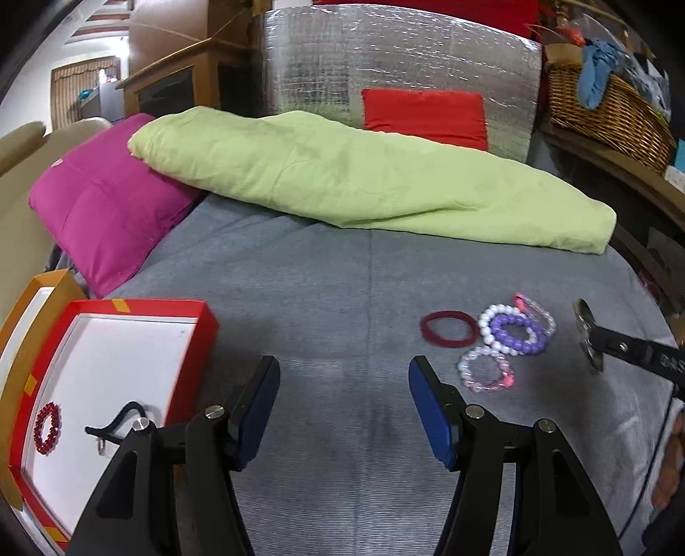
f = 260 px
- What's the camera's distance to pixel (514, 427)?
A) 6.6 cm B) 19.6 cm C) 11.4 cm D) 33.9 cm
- A) 6.6 cm
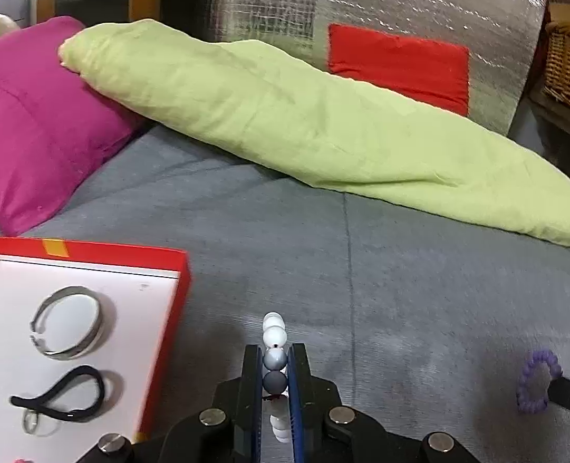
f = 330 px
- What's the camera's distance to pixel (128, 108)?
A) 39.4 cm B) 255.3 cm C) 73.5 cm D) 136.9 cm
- A) 39.4 cm
